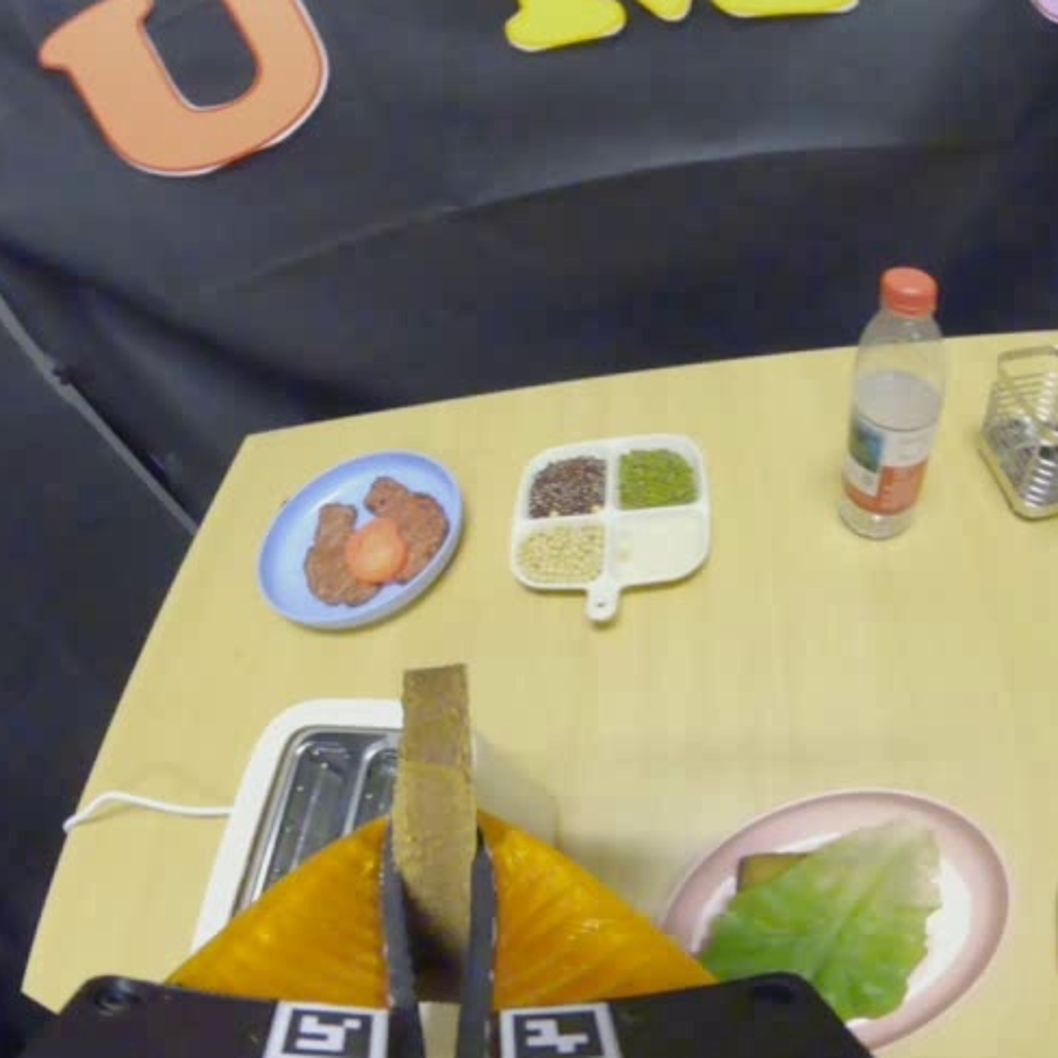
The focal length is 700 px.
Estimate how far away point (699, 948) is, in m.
0.301
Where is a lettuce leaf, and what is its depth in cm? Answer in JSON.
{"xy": [837, 913], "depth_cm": 27.6}
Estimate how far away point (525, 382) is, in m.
0.846
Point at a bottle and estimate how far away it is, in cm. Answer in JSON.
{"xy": [892, 415], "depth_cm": 37.9}
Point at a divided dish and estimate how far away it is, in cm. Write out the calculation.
Position in the image: (671, 540)
Edge pixels: (512, 527), (710, 527)
Span in the image = 710 - 512 = 198 px
Actual span ~ 16.1 cm
Distance = focal length * actual span / span in the image = 700 * 16.1 / 198 = 56.9 cm
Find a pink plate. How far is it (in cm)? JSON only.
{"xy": [974, 902], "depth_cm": 25.2}
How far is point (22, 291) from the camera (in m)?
0.751
